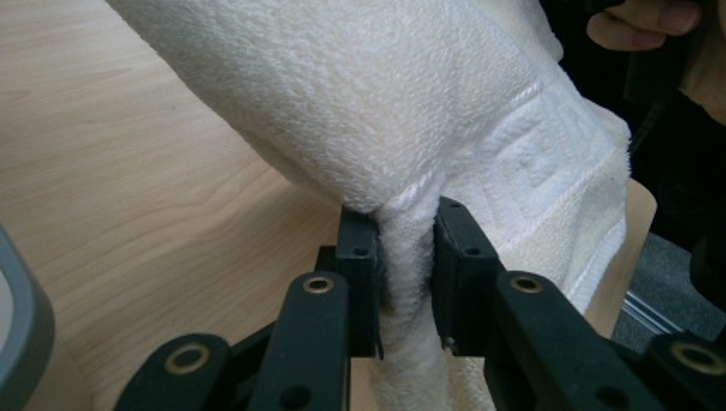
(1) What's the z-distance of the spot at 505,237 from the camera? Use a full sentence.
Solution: The spot at 505,237 appears at a camera distance of 4.9 inches.
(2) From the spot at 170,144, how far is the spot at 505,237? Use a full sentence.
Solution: The actual distance between the spot at 170,144 and the spot at 505,237 is close to 9.6 inches.
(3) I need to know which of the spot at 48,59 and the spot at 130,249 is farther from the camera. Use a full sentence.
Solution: Between the spot at 48,59 and the spot at 130,249, the one lying at greater depth is the spot at 48,59.
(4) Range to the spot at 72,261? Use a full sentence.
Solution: In this image, the depth of the spot at 72,261 is roughly 7.8 inches.
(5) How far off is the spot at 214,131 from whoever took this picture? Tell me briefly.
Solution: The spot at 214,131 is at a depth of 11.3 inches.
